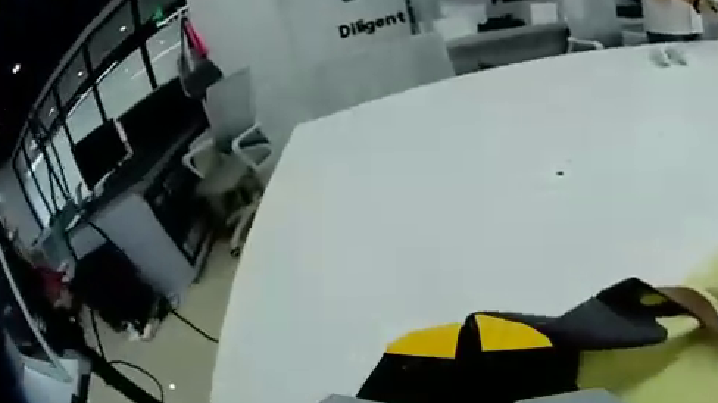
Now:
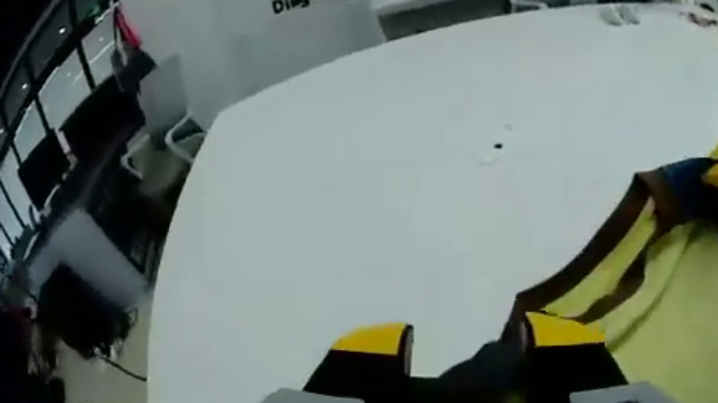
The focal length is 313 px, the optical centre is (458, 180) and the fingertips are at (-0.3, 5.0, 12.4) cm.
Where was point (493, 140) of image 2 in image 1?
[555, 167]
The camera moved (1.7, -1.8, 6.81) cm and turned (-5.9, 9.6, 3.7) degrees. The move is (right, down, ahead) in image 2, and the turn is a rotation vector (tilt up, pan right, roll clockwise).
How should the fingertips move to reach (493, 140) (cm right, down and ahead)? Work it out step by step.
Match in image 1: (555, 167)
Lens distortion: small
Without the rotation = (555, 167) rotated by (5.9, -9.6, -3.7) degrees = (499, 131)
Shift in y = 131 - 140 = -9 px, too small to triangulate
Depth by eye: about 36.6 cm
Right of the camera = (x - centre x) * depth / focal length = (493 - 458) * 36.6 / 313 = 4.1 cm
Down from the camera = (y - centre y) * depth / focal length = (140 - 180) * 36.6 / 313 = -4.7 cm
From the fingertips = (right, down, depth) - fingertips = (4.1, -4.7, 36.6) - (-0.3, 5.0, 12.4) = (4.4, -9.7, 24.2) cm
Between the fingers? no
